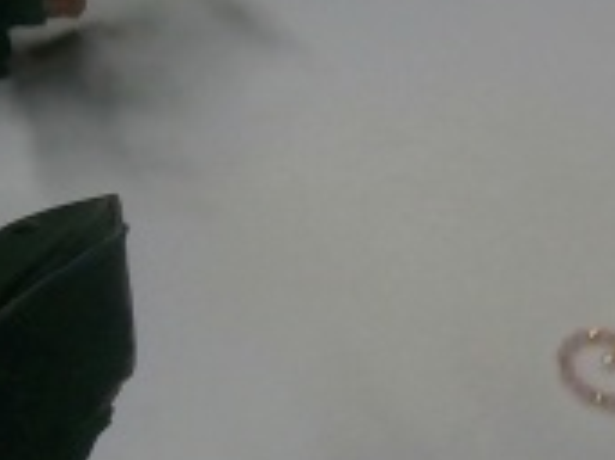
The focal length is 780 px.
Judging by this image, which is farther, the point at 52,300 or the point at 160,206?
the point at 160,206

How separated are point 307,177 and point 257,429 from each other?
4.50 inches

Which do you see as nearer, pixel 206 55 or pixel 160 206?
pixel 160 206

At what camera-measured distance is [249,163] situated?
33.2cm

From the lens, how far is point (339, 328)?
257 millimetres

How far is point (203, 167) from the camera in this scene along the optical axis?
1.105 feet

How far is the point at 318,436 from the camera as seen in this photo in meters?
0.23

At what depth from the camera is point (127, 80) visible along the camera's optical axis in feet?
1.33

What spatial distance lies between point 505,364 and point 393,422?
3.8 centimetres

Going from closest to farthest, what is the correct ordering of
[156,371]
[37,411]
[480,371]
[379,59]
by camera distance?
[37,411]
[480,371]
[156,371]
[379,59]

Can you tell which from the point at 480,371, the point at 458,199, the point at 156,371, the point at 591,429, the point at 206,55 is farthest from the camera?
the point at 206,55

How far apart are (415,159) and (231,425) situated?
0.13m

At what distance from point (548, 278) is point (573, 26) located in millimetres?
168

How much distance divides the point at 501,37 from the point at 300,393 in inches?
8.39

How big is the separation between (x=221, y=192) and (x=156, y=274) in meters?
0.05

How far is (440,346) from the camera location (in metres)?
0.24

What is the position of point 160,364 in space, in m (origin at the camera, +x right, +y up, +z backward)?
(-0.046, -0.043, -0.263)

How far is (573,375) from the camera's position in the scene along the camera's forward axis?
223mm

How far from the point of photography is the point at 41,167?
14.20 inches

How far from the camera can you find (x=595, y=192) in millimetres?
277

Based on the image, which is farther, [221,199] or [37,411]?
[221,199]

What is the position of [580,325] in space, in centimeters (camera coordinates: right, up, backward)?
(8.5, -3.0, -23.5)

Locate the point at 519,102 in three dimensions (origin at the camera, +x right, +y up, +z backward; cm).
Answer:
(9.2, 5.5, -32.7)
